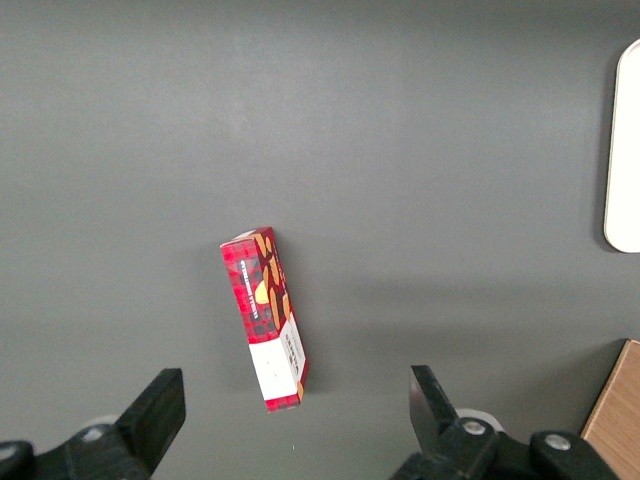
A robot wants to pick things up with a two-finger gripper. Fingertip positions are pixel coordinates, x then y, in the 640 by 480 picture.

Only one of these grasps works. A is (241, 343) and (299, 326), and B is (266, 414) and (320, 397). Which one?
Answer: A

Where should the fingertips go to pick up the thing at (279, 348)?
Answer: [[236, 339], [300, 318]]

